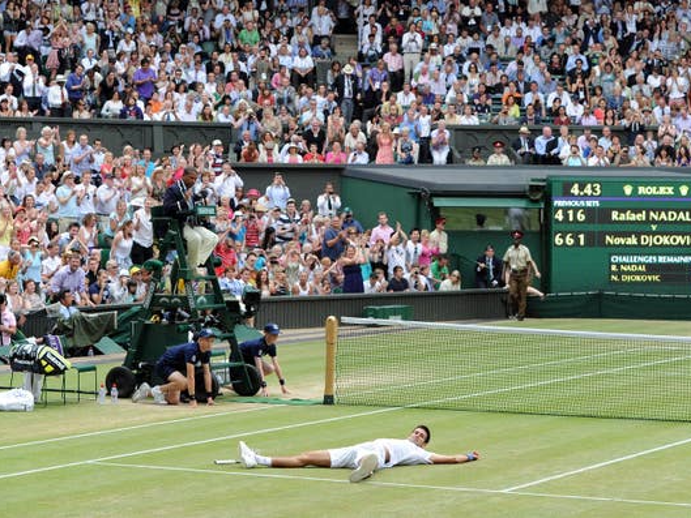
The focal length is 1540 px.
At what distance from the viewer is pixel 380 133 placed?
38053 millimetres

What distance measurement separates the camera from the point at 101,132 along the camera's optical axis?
115ft

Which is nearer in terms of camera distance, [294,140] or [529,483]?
[529,483]

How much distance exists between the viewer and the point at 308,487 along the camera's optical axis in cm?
1472

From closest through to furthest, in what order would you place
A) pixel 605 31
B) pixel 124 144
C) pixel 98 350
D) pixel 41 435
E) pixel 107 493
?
pixel 107 493, pixel 41 435, pixel 98 350, pixel 124 144, pixel 605 31

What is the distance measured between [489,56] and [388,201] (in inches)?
294

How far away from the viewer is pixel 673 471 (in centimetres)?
1552

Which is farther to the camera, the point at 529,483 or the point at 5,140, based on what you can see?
the point at 5,140

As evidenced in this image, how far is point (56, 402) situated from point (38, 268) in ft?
22.0

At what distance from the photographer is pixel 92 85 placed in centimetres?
3576

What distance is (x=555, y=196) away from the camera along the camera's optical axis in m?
36.4

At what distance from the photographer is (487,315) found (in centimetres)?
3601

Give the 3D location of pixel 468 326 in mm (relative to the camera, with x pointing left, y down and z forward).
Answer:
(-1860, 1029, 23237)

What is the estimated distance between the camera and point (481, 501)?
548 inches

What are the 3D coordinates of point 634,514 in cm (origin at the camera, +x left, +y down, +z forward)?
(-250, 222, 1326)

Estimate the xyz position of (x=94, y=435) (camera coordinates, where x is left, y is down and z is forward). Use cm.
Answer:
(301, 211, 1846)

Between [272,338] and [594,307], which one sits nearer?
[272,338]

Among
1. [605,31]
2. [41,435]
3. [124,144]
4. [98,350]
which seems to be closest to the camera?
[41,435]

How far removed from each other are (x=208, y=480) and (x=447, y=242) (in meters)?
22.4

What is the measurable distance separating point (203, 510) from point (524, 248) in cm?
2253

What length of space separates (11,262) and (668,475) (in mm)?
14905

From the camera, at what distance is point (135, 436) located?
60.0ft

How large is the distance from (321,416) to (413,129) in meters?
20.2
